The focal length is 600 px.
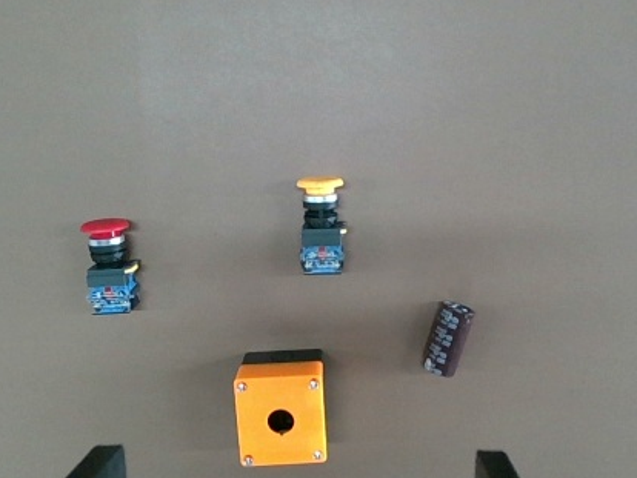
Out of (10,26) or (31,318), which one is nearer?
(10,26)

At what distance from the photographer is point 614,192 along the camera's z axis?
1.667ft

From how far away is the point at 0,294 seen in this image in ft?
1.750

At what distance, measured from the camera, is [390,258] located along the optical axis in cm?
52.2

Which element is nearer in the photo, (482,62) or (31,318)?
(482,62)

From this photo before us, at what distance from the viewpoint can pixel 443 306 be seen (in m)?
0.524

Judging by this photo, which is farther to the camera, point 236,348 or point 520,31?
point 236,348

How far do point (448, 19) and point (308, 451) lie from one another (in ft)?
1.228

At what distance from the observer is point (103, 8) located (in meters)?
0.488

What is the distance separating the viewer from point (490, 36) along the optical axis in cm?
48.6

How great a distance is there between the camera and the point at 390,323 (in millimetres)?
533

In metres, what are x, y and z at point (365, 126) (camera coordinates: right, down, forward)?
(0.040, -0.094, 0.502)

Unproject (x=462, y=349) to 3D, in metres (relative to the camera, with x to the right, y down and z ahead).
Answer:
(0.125, 0.096, 0.509)

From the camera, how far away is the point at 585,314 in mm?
529

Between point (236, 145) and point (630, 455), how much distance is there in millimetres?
470

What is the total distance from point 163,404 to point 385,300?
0.225m

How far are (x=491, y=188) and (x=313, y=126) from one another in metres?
0.162
